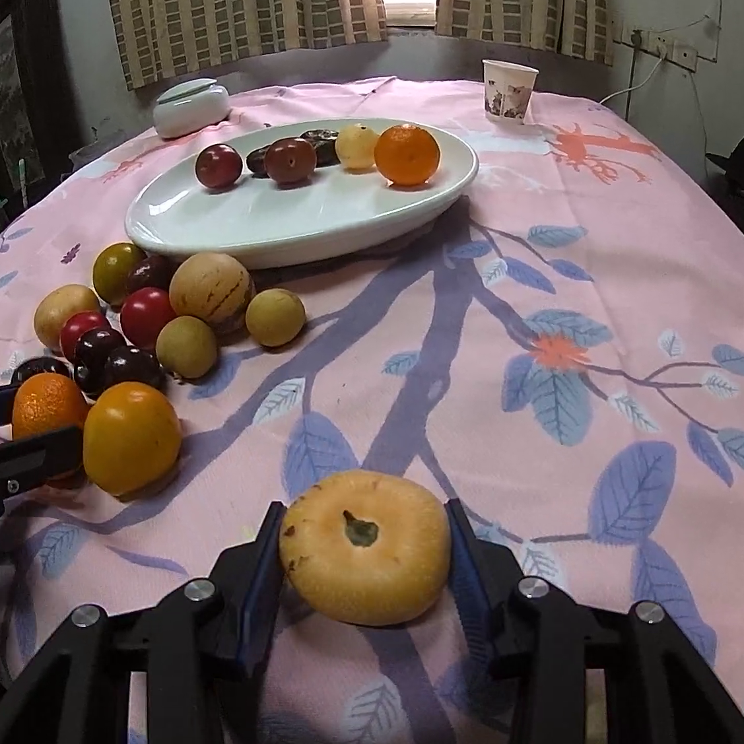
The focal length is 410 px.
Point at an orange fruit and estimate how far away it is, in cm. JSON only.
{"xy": [407, 152], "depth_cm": 23.4}
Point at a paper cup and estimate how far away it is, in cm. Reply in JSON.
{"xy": [506, 84], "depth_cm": 35.2}
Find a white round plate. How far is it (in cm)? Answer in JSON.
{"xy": [187, 214], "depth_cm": 26.6}
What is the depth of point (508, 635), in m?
0.07
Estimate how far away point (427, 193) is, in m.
0.25
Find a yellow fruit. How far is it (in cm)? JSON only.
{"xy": [275, 316], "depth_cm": 16.4}
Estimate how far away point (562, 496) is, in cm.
12.1
